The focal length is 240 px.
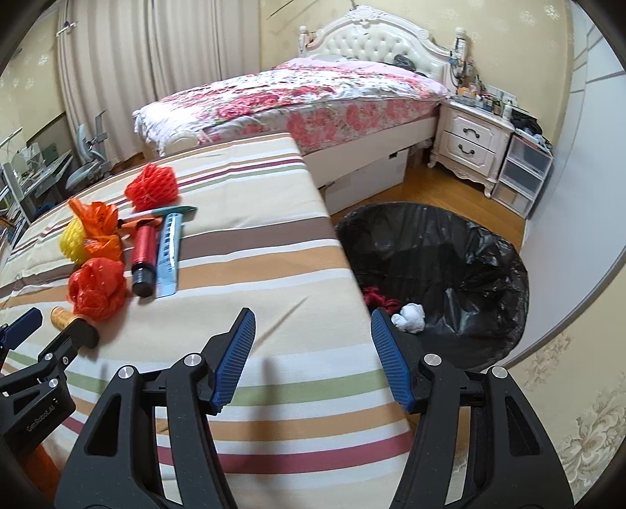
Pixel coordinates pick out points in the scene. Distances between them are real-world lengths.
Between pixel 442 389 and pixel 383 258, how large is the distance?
12.05 inches

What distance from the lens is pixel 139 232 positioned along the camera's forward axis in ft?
0.605

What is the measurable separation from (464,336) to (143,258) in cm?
37.9

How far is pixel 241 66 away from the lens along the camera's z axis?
89.72 inches

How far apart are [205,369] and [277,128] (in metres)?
0.741

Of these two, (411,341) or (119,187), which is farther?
(119,187)

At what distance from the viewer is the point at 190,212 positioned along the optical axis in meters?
0.232

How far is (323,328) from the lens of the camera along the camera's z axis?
0.468ft

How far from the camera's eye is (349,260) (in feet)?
1.157

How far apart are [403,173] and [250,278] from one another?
1.467 m

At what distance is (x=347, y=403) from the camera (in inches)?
4.35

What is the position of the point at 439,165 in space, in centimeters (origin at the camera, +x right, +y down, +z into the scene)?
(98.9, -68.6, 162.4)

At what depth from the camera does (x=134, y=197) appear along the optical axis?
218 mm

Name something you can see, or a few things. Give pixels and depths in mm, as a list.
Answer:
- black-lined trash bin (462, 251): 322 mm
- wood floor (438, 184): 1452 mm

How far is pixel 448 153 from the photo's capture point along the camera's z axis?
4.680 feet

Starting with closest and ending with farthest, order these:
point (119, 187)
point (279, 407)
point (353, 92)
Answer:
point (279, 407) → point (119, 187) → point (353, 92)

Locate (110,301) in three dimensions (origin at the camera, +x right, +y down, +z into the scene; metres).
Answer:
(-0.159, 0.038, 0.137)

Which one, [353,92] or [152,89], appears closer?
[353,92]
